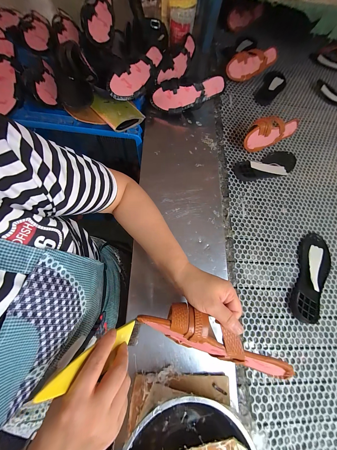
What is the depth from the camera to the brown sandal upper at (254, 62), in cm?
69.0
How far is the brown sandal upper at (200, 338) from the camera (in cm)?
26.7
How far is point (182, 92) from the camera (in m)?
0.53
